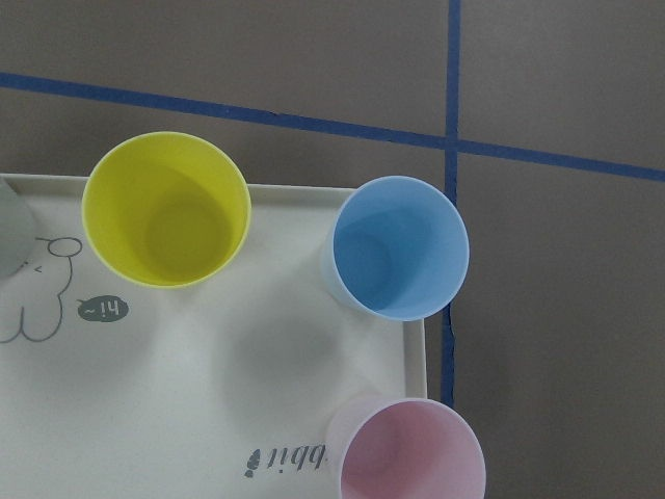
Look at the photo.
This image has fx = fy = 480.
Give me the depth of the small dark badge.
11.6 inches
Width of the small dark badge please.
0.6 inches
